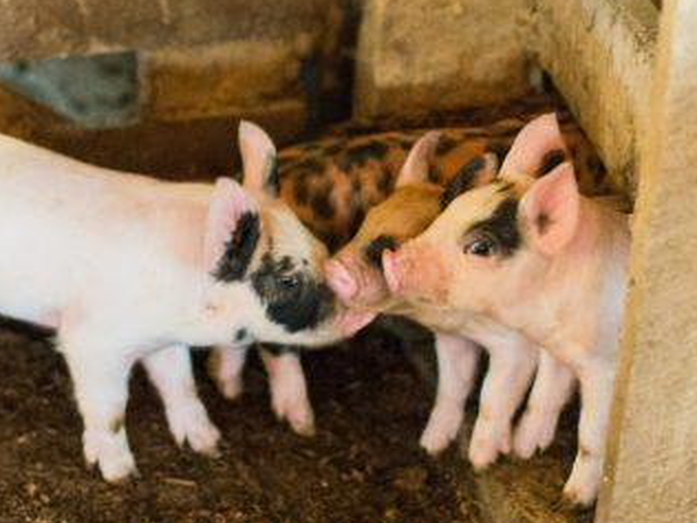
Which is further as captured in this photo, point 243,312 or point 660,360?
point 243,312

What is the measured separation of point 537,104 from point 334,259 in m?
0.85

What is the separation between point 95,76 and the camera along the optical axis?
5627mm

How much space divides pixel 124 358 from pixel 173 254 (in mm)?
266

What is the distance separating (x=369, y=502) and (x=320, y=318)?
1.50 ft

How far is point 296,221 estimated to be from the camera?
3.99 meters

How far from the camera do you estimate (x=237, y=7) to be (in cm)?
461

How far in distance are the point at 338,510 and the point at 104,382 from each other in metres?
0.53

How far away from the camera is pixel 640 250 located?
3045mm

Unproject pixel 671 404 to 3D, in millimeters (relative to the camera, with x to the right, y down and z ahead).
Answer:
(492, 219, 3225)

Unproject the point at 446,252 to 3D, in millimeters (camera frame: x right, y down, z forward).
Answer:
(174, -16, 3725)

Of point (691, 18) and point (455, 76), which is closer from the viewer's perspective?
point (691, 18)

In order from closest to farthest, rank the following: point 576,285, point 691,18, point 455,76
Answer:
point 691,18
point 576,285
point 455,76

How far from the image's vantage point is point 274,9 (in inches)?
183

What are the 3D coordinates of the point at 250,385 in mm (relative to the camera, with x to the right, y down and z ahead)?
(-217, 272, 4612)

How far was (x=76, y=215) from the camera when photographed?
13.2 ft

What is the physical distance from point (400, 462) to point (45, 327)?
37.1 inches

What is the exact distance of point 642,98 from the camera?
3.71 m

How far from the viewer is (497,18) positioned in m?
4.53

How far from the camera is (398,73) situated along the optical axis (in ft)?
15.0

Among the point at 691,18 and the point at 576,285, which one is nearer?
the point at 691,18

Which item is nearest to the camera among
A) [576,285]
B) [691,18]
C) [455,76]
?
[691,18]

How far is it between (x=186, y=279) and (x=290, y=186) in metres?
0.39
